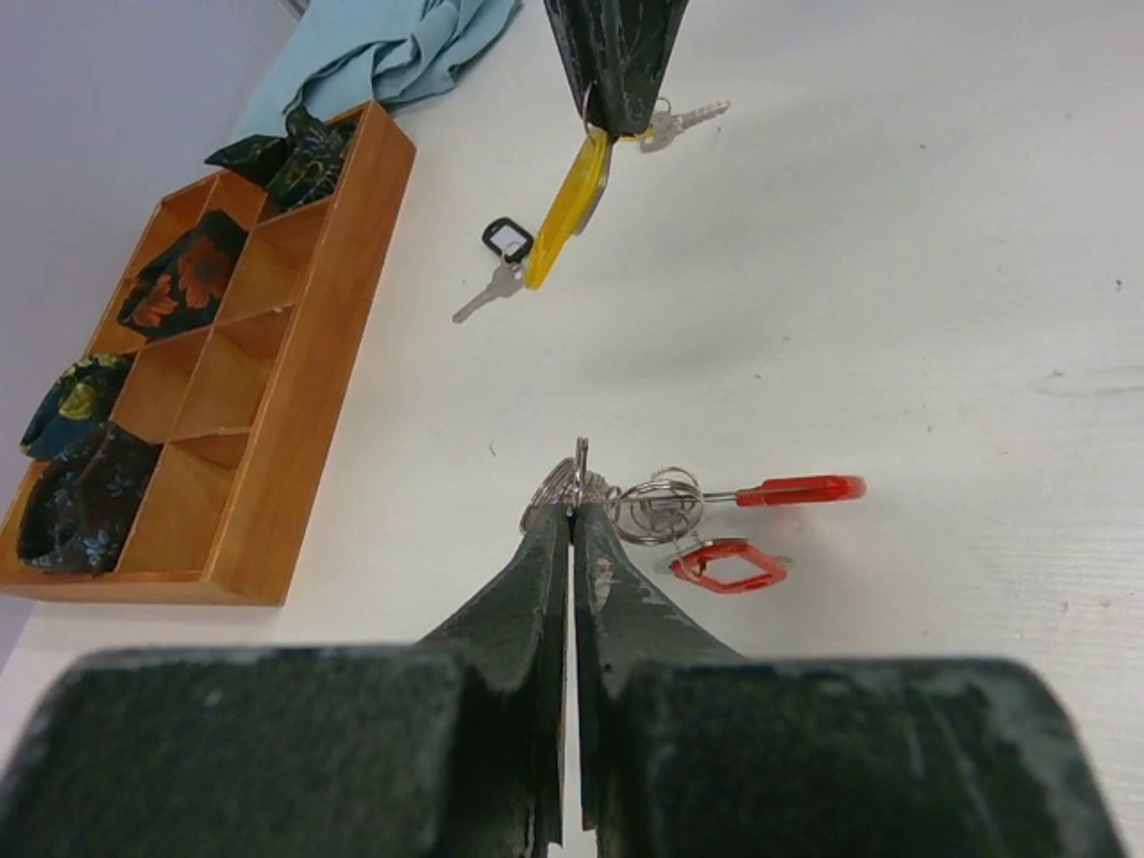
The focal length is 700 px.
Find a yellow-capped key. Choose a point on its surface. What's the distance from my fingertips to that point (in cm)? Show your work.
Where the fingertips would meet: at (571, 517), depth ~ 14.9 cm
Yellow-capped key: at (585, 183), depth ~ 15.8 cm
Ahead = object depth - fingertip depth = 15.8 - 14.9 = 0.9 cm
Right of the fingertips ~ 0.3 cm
Down from the fingertips ~ -7.5 cm
Straight-line distance = sqrt(ahead**2 + right**2 + down**2) = sqrt(0.9**2 + 0.3**2 + (-7.5)**2) = 7.6 cm
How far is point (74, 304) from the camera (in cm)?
55.4
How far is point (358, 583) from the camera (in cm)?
35.7
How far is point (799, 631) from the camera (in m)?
0.24
